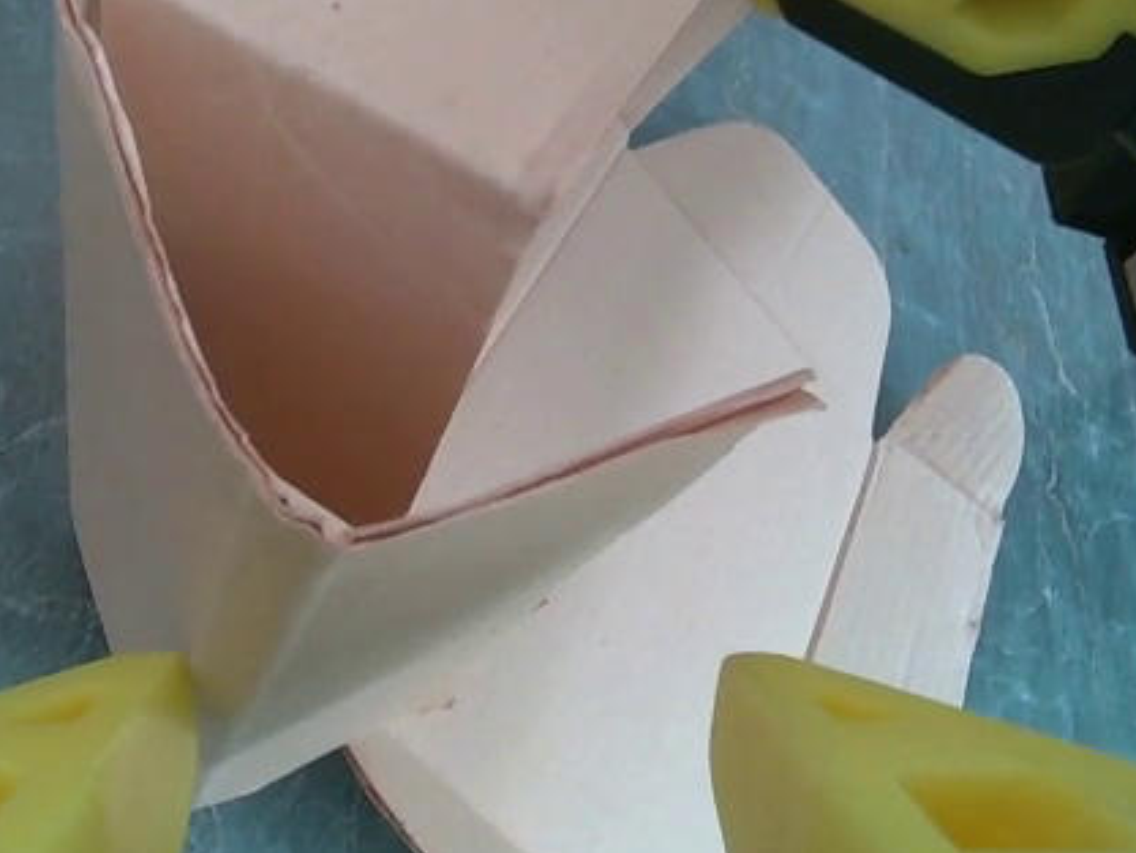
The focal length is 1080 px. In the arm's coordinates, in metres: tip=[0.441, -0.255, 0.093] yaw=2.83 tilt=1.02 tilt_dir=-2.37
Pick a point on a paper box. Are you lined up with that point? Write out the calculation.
Paper box: pixel (371, 273)
Going straight down, the gripper lands at: (134, 722)
Offset right in the image ≈ -0.021 m (measured in the arm's xy plane; from this camera angle, the point appears right of the landing spot)
Offset up in the image ≈ 0.028 m
Image right, in the arm's axes = (cos(yaw), sin(yaw)) = (cos(2.83), sin(2.83)) = (-0.952, 0.307)
Image up, in the arm's axes = (-sin(yaw), cos(yaw)) = (-0.307, -0.952)
Move = offset right * image right + offset up * image up = -0.021 * (-0.952, 0.307) + 0.028 * (-0.307, -0.952) = (0.011, -0.033) m
Target = tip + move = (0.441, -0.255) + (0.011, -0.033) = (0.452, -0.288) m
Length of the move = sqrt(0.011^2 + (-0.033)^2) = 0.035 m
Lined up (within 0.02 m)? 0.035 >= 0.02, so no
